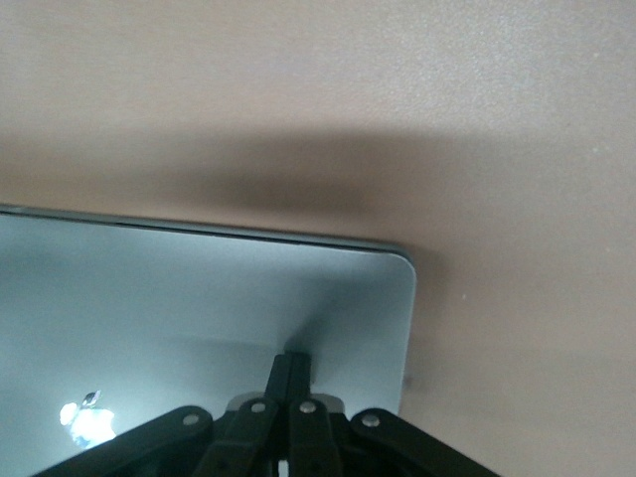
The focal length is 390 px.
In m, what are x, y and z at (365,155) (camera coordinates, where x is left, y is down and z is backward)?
(-0.017, -0.032, -0.145)

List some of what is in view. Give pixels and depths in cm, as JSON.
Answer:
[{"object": "lid", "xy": [200, 298], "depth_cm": 16.0}]

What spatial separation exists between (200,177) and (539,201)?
0.131 m

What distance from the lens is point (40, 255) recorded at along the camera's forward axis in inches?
6.47

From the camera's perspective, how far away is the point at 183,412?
111 mm

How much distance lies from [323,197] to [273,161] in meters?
0.024

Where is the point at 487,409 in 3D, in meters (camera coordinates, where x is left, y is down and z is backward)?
(-0.073, 0.075, -0.168)

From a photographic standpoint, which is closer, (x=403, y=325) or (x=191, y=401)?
(x=403, y=325)

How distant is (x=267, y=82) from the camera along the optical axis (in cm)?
14.3

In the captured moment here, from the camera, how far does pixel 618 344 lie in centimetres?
15.0

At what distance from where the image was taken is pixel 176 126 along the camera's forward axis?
15.4 cm

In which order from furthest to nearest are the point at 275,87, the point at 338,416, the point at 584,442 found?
the point at 584,442, the point at 275,87, the point at 338,416

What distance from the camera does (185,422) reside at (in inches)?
4.24

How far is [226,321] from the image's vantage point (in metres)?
0.162

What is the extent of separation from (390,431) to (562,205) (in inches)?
3.96

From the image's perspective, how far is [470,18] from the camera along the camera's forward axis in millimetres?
126

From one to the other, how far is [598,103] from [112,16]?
0.585 ft

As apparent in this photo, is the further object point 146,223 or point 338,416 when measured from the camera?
point 146,223
